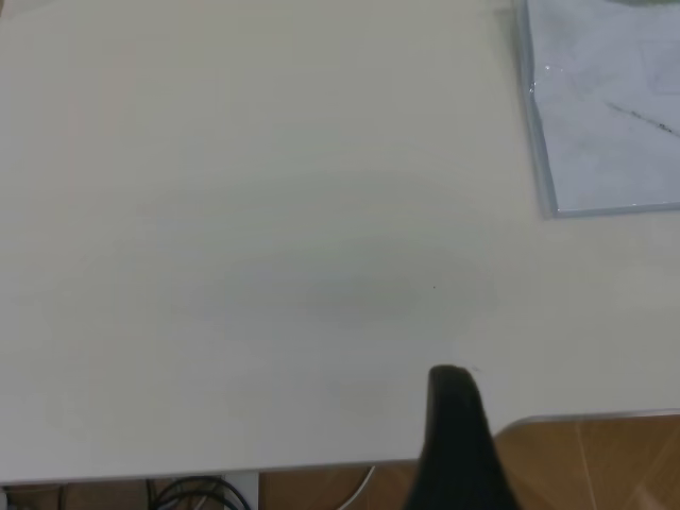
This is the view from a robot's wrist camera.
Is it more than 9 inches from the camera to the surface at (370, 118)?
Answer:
yes
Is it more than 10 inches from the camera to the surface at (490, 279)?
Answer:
yes
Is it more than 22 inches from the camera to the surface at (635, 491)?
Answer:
yes
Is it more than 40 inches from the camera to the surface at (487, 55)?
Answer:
no
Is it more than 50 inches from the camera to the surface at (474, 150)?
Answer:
no
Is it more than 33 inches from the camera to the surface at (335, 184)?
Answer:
no
